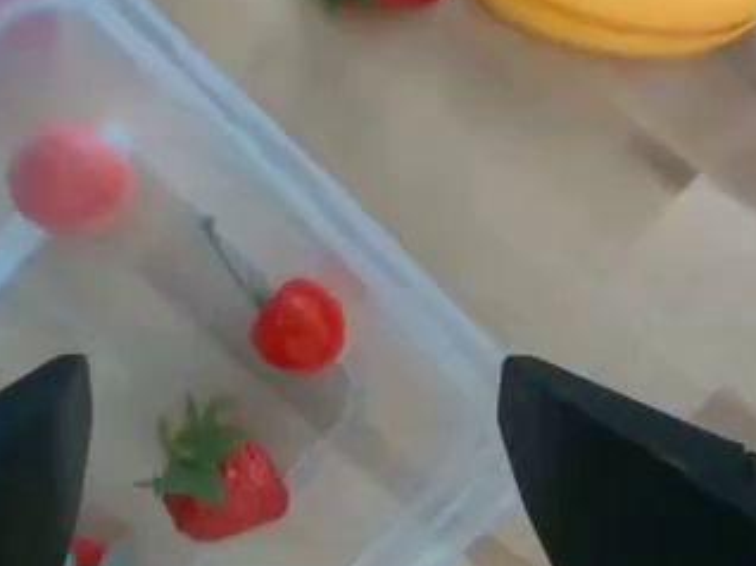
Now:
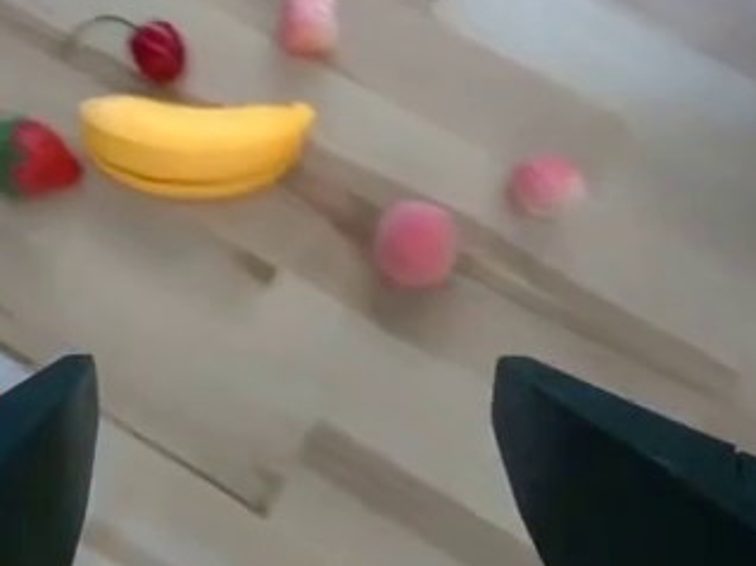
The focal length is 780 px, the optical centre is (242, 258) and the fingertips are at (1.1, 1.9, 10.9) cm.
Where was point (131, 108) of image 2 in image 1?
out of view
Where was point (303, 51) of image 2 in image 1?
out of view
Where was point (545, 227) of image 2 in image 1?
out of view
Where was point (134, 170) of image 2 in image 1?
out of view
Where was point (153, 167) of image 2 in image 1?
out of view
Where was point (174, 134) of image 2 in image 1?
out of view
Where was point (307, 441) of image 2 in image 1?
[703, 412]
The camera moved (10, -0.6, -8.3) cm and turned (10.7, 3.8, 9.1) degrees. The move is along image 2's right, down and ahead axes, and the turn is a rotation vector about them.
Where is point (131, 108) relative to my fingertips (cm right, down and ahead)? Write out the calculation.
Match in image 1: out of view, so can't triangulate
Depth by eye ≈ 31.2 cm
Right of the camera = (x − centre x) × depth ÷ focal length = (131 − 242) × 31.2 ÷ 780 = -4.4 cm
Down from the camera = (y − centre y) × depth ÷ focal length = (108 − 258) × 31.2 ÷ 780 = -6.0 cm
From the fingertips = (right, down, depth) − fingertips = (-4.4, -6.0, 31.2) − (1.1, 1.9, 10.9) = (-5.5, -7.9, 20.3) cm
Would the fingertips close on that exact spot? no
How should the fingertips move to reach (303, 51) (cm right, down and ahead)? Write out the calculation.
Match in image 1: out of view, so can't triangulate
Depth by eye ≈ 33.4 cm
Right of the camera = (x − centre x) × depth ÷ focal length = (303 − 242) × 33.4 ÷ 780 = 2.6 cm
Down from the camera = (y − centre y) × depth ÷ focal length = (51 − 258) × 33.4 ÷ 780 = -8.9 cm
From the fingertips = (right, down, depth) − fingertips = (2.6, -8.9, 33.4) − (1.1, 1.9, 10.9) = (1.5, -10.8, 22.5) cm
Would the fingertips close on that exact spot? no
